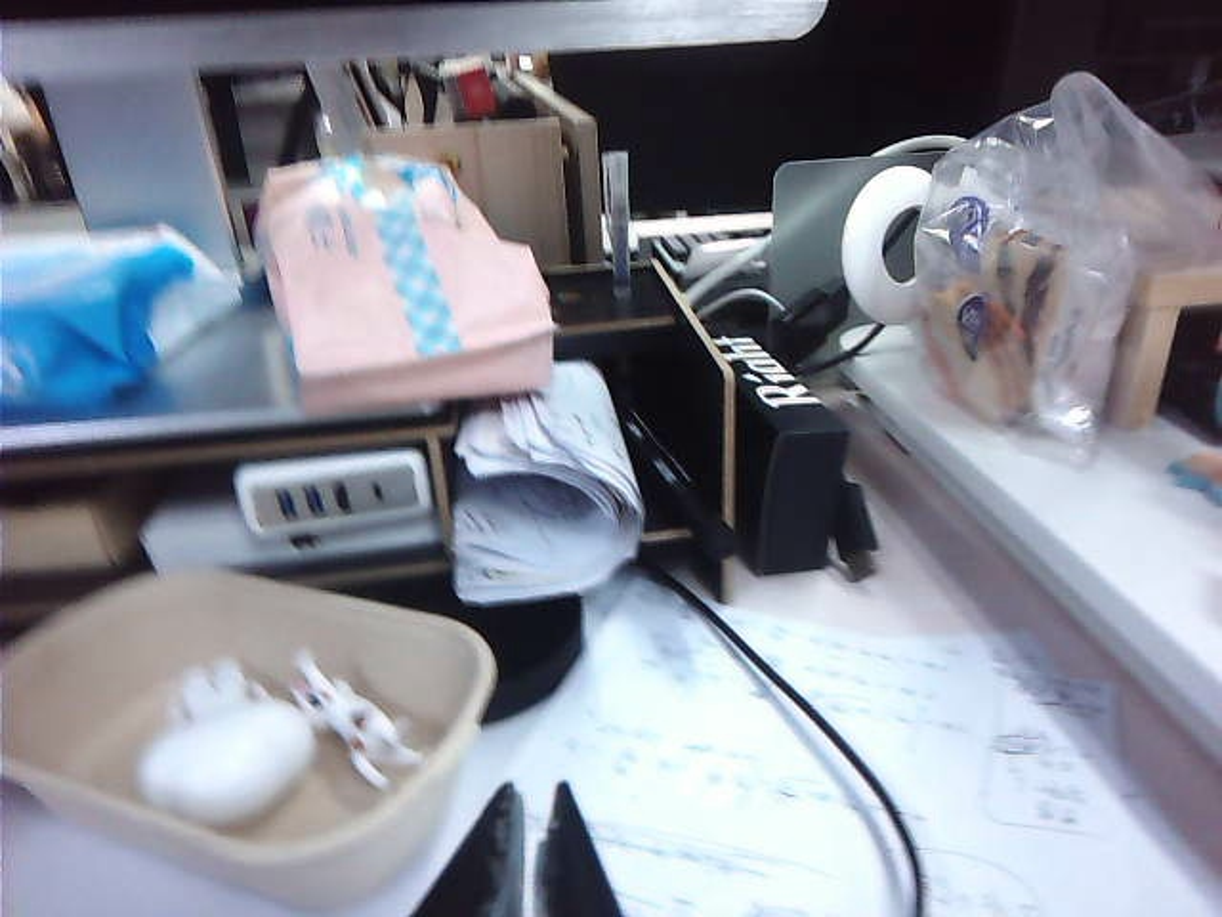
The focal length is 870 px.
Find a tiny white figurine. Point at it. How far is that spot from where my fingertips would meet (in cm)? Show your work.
Where the fingertips would meet: at (540, 794), depth: about 9.6 cm
Tiny white figurine: at (371, 736), depth: about 31.4 cm
Forward = object depth - fingertip depth = 31.4 - 9.6 = 21.8 cm
Right of the fingertips: about -8.1 cm
Down from the fingertips: about 6.4 cm
Total distance = sqrt(forward^2 + right^2 + down^2) = sqrt(21.8^2 + (-8.1)^2 + 6.4^2) = 24.1 cm
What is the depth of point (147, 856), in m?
0.306
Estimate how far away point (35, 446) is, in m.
0.349
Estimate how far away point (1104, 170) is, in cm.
41.5
